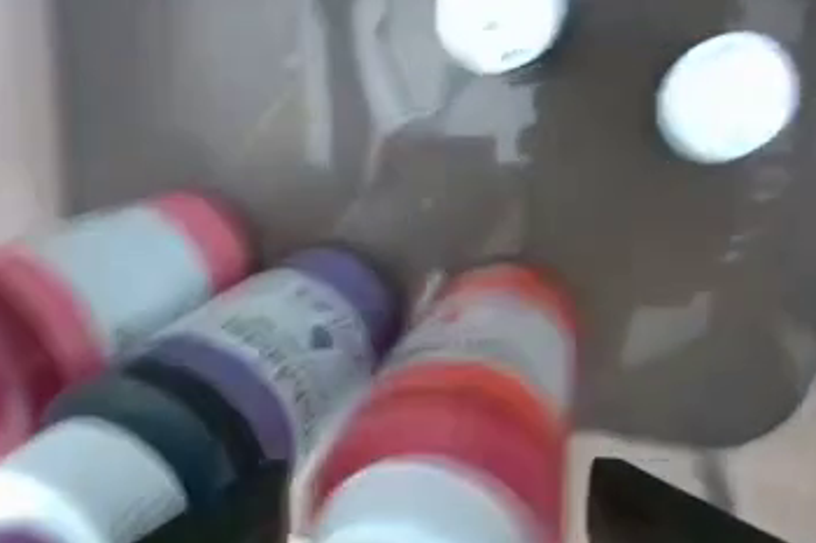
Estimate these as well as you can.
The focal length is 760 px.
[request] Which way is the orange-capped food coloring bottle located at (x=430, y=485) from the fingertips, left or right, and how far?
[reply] 0.004 m to the left
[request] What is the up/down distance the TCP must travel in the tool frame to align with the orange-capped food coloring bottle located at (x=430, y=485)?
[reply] 0.013 m up
